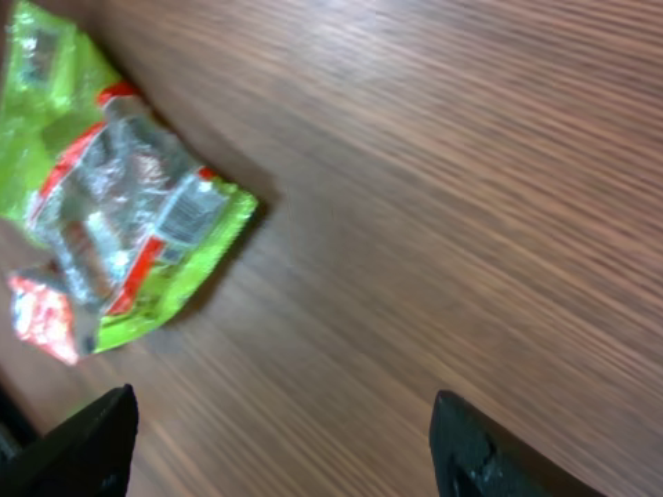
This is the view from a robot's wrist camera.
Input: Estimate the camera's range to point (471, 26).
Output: 15.9 centimeters.
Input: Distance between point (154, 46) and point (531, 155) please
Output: 19.0 centimeters.
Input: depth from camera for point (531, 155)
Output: 15.8 centimeters.
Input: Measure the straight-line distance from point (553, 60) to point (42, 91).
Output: 25.5 centimeters.
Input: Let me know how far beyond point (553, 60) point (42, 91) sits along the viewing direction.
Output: 9.0 centimeters.
